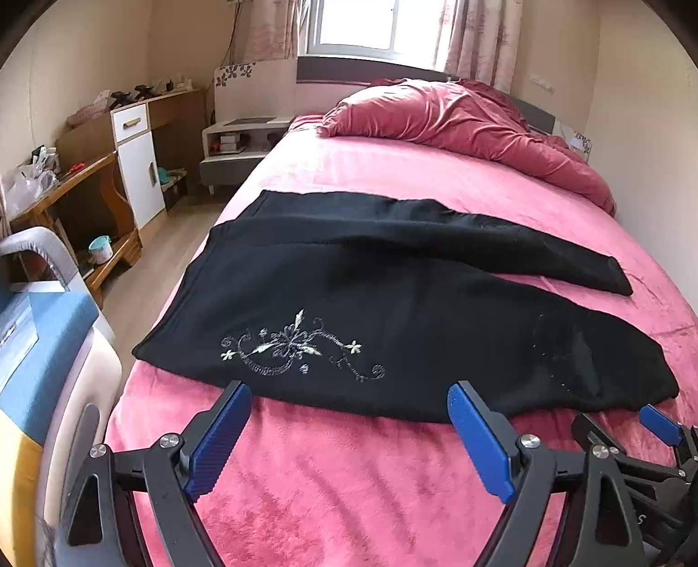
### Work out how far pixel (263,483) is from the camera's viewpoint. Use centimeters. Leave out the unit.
16.4

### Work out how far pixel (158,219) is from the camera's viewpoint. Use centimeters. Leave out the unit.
127.2

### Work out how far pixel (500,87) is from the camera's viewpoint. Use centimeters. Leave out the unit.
137.2

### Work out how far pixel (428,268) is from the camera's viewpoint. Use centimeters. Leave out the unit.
33.9

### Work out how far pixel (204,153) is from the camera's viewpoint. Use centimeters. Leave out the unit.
143.1

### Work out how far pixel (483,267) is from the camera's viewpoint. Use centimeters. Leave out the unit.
35.8

